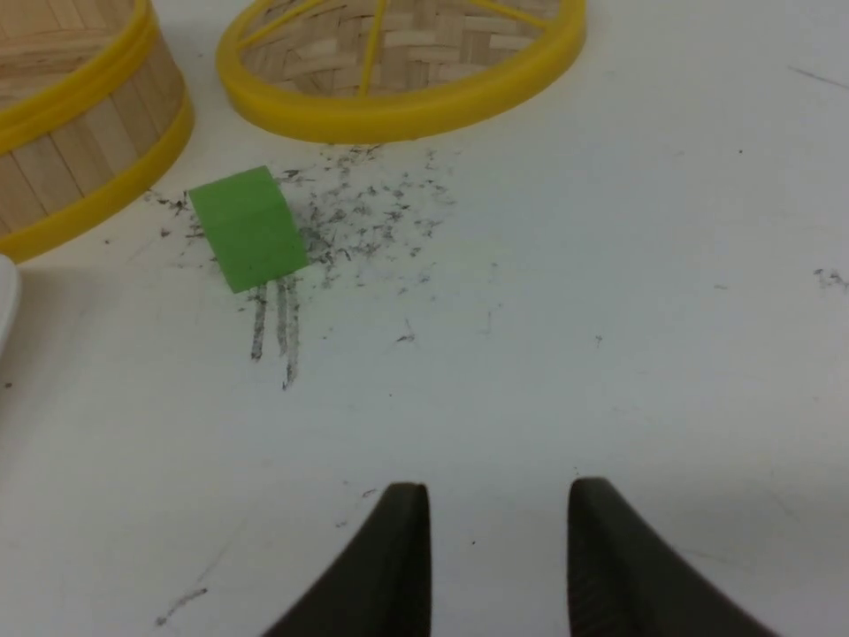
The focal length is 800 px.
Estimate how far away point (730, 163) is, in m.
0.36
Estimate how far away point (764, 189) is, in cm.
34.3
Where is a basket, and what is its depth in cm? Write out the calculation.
Position in the image: (349, 72)
Edges: (218, 71), (564, 71)
Apparent size = 564 − 218 = 346 px
Actual size ≈ 19.5 cm
Depth = focal length × actual size ÷ apparent size = 800 × 19.5 ÷ 346 = 45.1 cm
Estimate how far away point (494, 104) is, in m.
0.41
